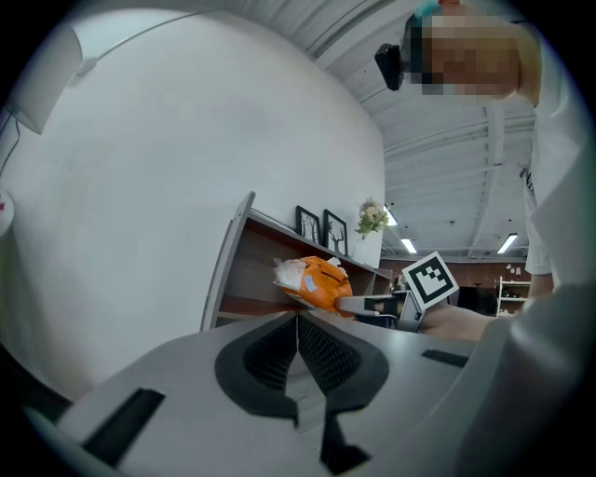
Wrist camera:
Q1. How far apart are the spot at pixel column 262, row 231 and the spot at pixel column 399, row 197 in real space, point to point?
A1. 2.954 m

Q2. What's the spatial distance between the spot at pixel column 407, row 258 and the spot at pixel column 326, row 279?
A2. 5.585 m

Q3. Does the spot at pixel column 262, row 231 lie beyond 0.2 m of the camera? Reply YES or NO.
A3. YES

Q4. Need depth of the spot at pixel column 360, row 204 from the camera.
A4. 0.828 m

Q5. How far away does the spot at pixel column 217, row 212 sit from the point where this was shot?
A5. 0.373 m

